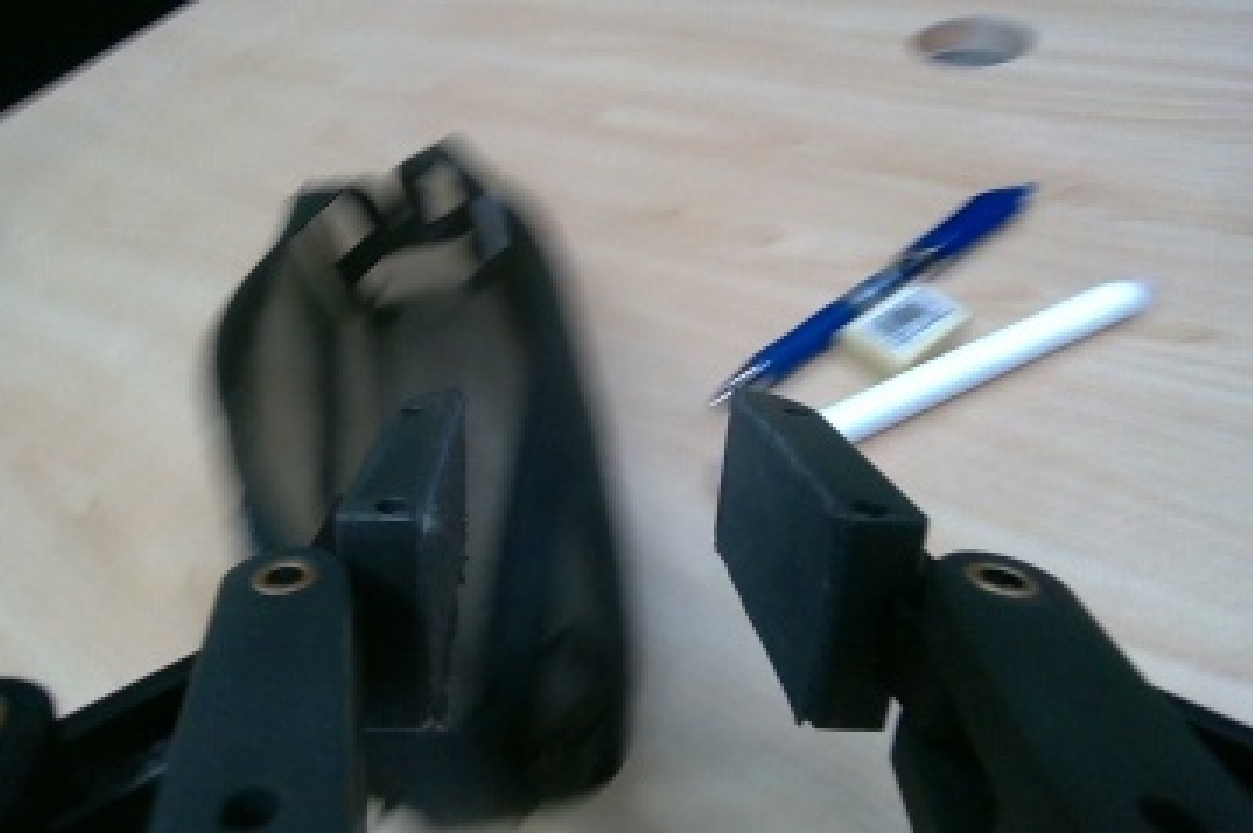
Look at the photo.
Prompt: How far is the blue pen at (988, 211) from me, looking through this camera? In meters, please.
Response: 0.265 m

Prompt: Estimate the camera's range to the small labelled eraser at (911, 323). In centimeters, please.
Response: 23.4 cm

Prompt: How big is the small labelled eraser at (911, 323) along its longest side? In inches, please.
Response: 1.3 in

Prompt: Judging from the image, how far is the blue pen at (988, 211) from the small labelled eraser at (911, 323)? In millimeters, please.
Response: 69 mm

